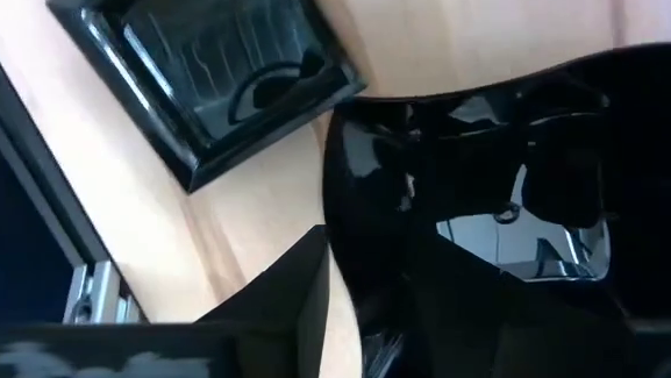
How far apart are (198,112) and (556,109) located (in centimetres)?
9.7

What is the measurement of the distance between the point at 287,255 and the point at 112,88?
0.229ft

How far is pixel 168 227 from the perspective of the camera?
5.45 inches

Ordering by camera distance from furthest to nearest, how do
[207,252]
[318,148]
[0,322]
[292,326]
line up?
[0,322]
[207,252]
[318,148]
[292,326]

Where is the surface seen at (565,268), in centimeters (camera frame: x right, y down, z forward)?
(6.5, 2.2, 10.5)

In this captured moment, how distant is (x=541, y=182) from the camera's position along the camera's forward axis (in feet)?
0.33

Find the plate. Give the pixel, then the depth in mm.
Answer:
(222,54), 104 mm

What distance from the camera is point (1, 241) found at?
16.0 centimetres

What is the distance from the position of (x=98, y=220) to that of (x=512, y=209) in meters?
0.14

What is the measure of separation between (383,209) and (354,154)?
1.9cm

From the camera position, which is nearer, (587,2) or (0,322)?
(587,2)

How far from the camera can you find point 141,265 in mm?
149

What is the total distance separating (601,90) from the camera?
8.9cm

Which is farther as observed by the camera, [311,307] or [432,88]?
[432,88]

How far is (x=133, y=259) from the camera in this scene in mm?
148

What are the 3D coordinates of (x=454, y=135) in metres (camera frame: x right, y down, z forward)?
(0.032, -0.014, 0.100)

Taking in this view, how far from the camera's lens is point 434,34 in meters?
0.10

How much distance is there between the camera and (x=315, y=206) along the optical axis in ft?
0.40
